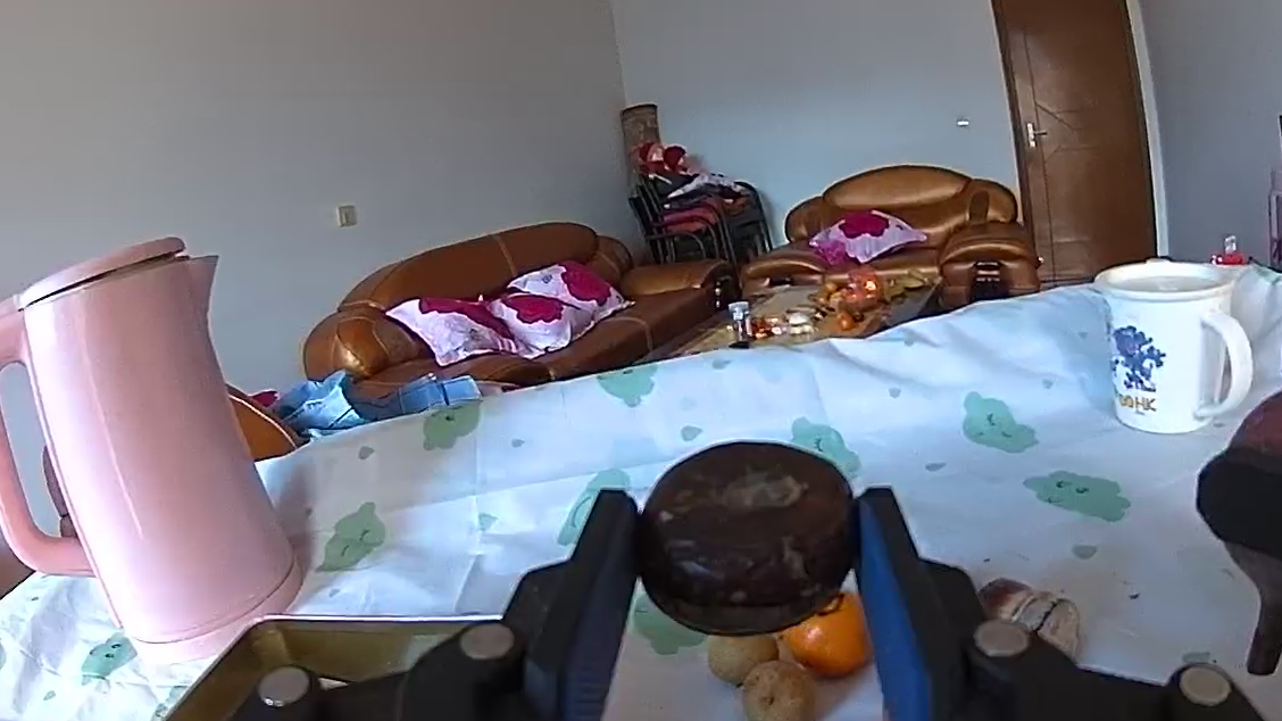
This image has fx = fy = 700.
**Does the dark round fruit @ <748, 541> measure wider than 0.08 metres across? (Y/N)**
N

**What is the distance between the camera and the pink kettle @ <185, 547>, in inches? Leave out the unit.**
10.9

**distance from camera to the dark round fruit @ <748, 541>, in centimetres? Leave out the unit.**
10.6

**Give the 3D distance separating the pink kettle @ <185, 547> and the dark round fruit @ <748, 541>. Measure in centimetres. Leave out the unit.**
36.4

